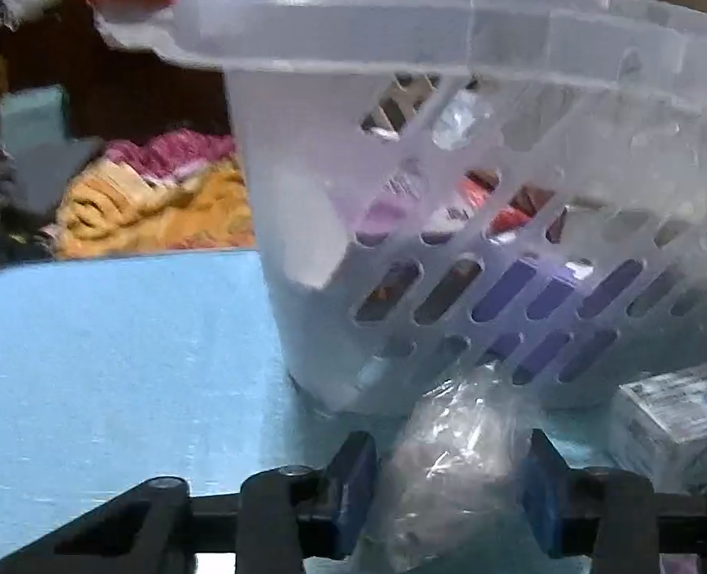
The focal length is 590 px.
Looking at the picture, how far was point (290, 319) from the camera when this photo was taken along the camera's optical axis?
17.9cm

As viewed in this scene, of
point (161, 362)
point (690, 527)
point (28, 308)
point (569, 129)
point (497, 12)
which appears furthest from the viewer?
point (28, 308)

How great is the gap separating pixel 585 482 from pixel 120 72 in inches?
92.20

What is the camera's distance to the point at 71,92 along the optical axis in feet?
6.778

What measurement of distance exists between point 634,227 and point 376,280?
7.2 cm

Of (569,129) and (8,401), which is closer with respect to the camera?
(569,129)

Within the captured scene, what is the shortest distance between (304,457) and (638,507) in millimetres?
111

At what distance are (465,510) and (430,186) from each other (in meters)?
0.077

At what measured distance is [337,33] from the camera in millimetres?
108

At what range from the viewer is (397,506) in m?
0.129

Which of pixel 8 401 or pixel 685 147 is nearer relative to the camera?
pixel 685 147

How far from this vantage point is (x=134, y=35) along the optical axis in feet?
6.344

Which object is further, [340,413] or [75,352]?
[75,352]

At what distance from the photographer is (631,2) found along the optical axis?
0.844 ft

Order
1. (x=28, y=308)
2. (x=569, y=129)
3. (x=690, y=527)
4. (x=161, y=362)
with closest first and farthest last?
(x=690, y=527), (x=569, y=129), (x=161, y=362), (x=28, y=308)

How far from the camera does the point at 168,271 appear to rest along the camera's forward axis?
264mm

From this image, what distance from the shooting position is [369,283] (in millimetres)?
159

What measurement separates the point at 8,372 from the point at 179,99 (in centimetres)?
213.2

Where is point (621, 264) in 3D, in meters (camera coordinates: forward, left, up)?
(0.154, -0.076, 0.007)

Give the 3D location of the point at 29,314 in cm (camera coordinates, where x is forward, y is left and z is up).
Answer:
(23.6, 14.8, -1.1)

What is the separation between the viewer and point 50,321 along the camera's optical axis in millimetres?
233

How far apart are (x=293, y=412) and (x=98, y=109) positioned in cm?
229.9

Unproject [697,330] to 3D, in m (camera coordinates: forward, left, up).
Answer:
(0.173, -0.116, -0.014)
